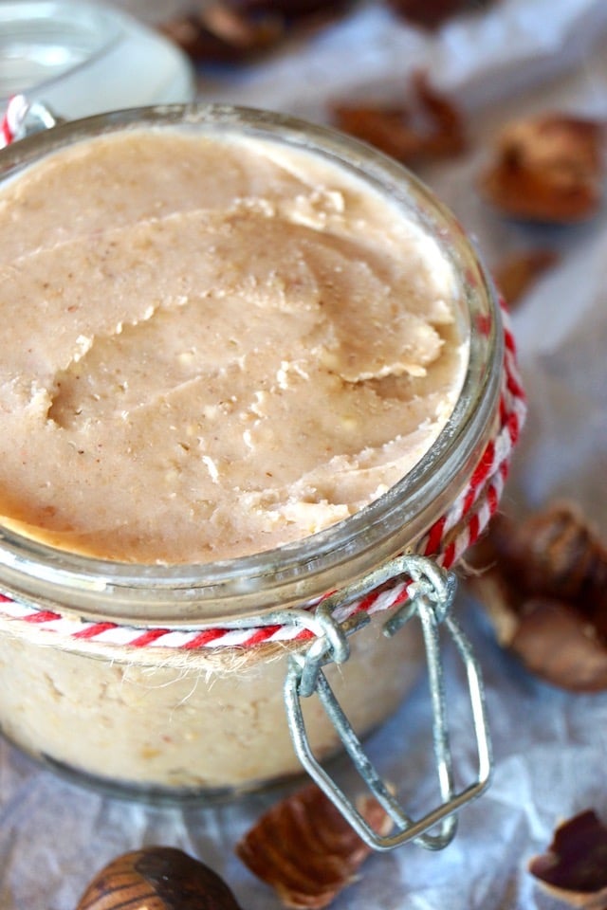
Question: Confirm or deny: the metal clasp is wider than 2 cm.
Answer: Yes.

